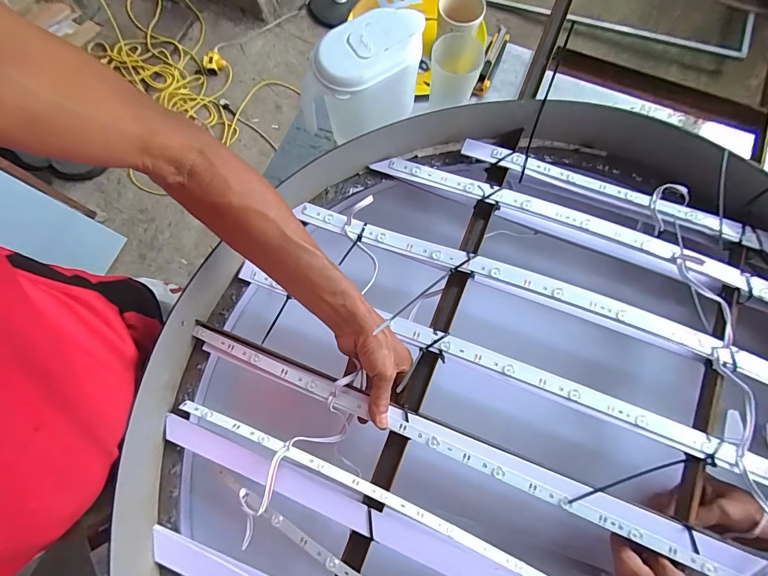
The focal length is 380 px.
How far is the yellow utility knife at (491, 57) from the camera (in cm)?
67.2
